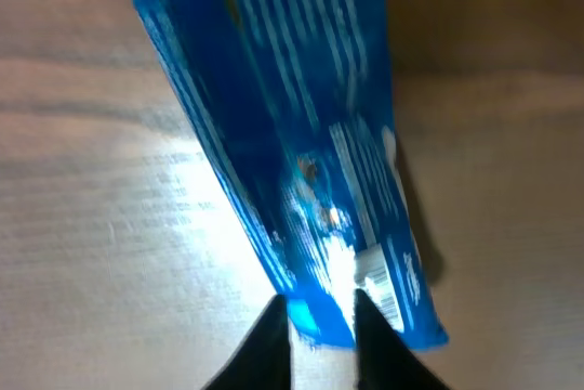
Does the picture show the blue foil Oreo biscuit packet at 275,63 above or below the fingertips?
The blue foil Oreo biscuit packet at 275,63 appears above the fingertips in the picture.

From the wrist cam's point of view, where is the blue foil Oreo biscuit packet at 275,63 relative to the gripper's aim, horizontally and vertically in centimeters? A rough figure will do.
Go 1 centimeter left and 6 centimeters up.

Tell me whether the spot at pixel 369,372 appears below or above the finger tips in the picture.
In the picture, the spot at pixel 369,372 is below the finger tips.

